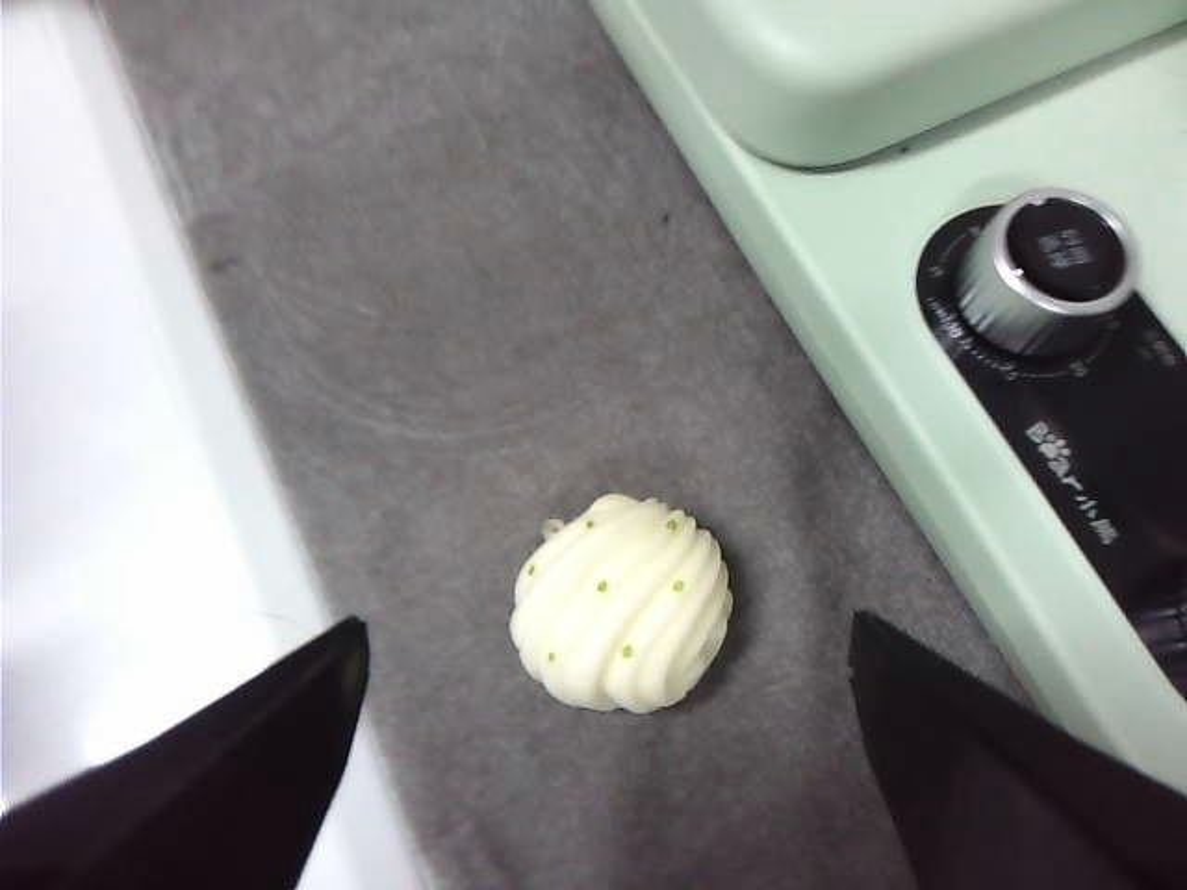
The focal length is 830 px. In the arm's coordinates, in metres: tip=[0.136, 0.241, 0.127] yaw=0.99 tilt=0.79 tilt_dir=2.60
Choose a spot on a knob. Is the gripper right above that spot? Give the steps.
Knob: pixel (1045, 277)
Where the gripper would land: (624, 708)
Gap right in the picture ≈ 0.091 m
Gap up in the picture ≈ 0.084 m
Picture right, in the arm's axes = (cos(yaw), sin(yaw)) = (cos(0.99), sin(0.99)) = (0.549, 0.836)
Picture up, in the arm's axes = (-sin(yaw), cos(yaw)) = (-0.836, 0.549)
Move = gap right × picture right + gap up × picture up = 0.091 × (0.549, 0.836) + 0.084 × (-0.836, 0.549) = (-0.020, 0.122) m
Goal = tip + move = (0.136, 0.241) + (-0.020, 0.122) = (0.116, 0.363) m
Length of the move = √((-0.020)² + 0.122²) = 0.124 m
Lined up (within 0.02 m)? 0.124 ≥ 0.02, so no
